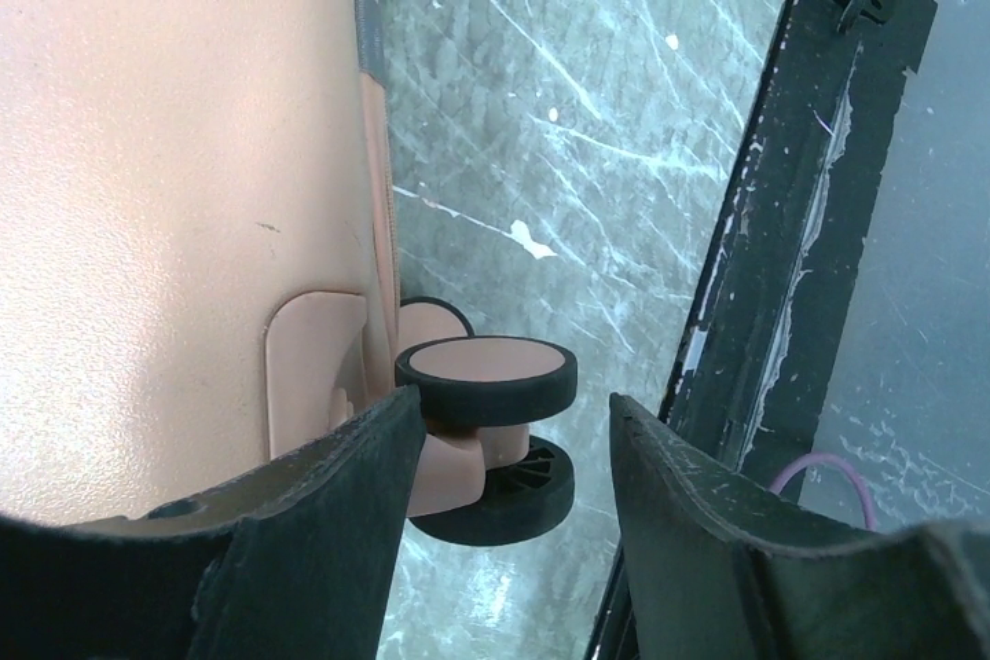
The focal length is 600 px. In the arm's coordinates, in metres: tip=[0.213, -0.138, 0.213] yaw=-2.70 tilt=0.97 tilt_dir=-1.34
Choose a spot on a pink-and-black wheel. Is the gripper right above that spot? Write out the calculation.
Pink-and-black wheel: at (487, 378)
Spot straight below the gripper: (502, 401)
Offset right in the picture: about -0.004 m
Offset up in the picture: about 0.006 m
Picture right, in the arm's axes = (cos(yaw), sin(yaw)) = (cos(-2.70), sin(-2.70)) = (-0.904, -0.427)
Picture up, in the arm's axes = (-sin(yaw), cos(yaw)) = (0.427, -0.904)
Move = offset right * picture right + offset up * picture up = -0.004 * (-0.904, -0.427) + 0.006 * (0.427, -0.904) = (0.006, -0.004) m
New position = tip + move = (0.213, -0.138) + (0.006, -0.004) = (0.219, -0.142) m
Distance to move = sqrt(0.006^2 + (-0.004)^2) = 0.007 m
Lined up (within 0.02 m)? 0.007 < 0.02, so yes
